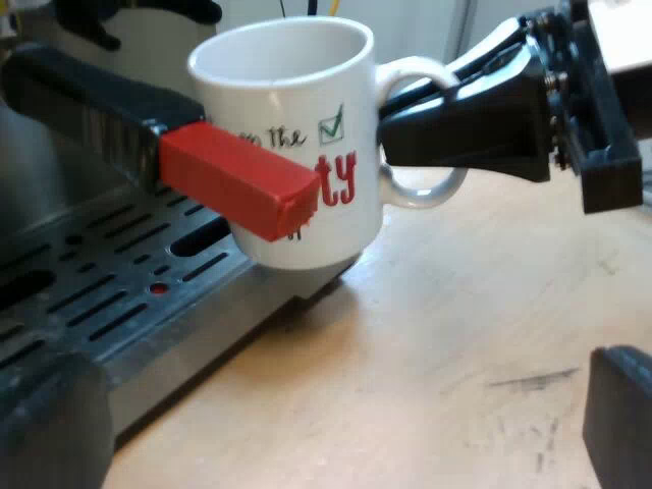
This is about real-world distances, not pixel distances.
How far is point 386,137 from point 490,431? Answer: roughly 0.181 m
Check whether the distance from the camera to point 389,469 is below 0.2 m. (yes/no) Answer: no
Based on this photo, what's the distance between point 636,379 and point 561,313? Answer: roughly 0.358 m
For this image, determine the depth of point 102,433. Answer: roughly 0.114 m
